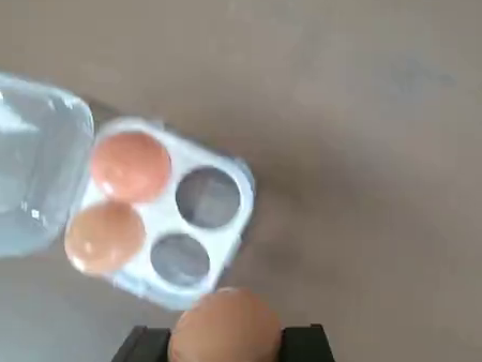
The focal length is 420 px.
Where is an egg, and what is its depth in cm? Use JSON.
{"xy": [224, 349], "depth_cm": 11.8}
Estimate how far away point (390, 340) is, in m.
0.300
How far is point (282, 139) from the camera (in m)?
0.268
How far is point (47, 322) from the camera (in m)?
0.323
